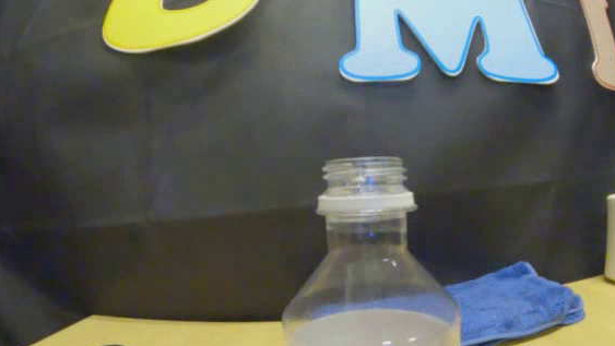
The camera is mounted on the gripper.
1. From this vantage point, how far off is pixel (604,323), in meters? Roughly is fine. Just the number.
0.29
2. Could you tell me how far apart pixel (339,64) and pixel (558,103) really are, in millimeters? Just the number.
371
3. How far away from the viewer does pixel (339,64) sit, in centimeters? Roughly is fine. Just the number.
49
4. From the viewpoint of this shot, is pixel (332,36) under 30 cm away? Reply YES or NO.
NO.
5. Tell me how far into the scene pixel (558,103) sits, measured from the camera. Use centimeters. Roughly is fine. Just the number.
46
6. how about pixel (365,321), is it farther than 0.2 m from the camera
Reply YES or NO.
NO.
